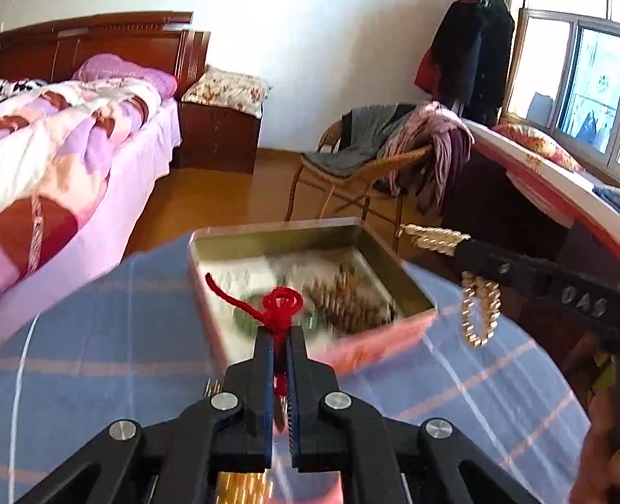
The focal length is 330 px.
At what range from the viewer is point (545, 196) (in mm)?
1022

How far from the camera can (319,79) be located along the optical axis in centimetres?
222.0

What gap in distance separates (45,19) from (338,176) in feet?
8.197

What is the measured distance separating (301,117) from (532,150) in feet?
5.568

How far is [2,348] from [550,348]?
1521mm

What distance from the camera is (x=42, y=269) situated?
0.439m

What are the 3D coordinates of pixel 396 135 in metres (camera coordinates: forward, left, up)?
(1.161, -0.334, 0.437)

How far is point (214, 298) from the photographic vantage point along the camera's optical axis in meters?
0.283

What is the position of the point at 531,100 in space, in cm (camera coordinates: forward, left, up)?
(219.6, -200.2, 131.3)

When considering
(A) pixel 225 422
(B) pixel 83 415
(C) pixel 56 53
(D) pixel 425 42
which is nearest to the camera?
(A) pixel 225 422

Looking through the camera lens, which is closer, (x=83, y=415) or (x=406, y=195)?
(x=83, y=415)

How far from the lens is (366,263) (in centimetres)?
38.1

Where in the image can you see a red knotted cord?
(283, 302)

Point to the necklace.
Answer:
(480, 310)

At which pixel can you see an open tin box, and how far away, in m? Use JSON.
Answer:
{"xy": [272, 233], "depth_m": 0.338}

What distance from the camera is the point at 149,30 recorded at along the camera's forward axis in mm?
1608

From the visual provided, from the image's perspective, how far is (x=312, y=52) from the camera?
6.860ft

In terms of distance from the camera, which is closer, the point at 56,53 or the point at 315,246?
the point at 315,246

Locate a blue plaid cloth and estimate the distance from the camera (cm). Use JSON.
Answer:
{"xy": [112, 337], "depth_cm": 22.3}

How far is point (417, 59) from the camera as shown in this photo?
2.263m

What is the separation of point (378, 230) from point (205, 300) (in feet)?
5.435
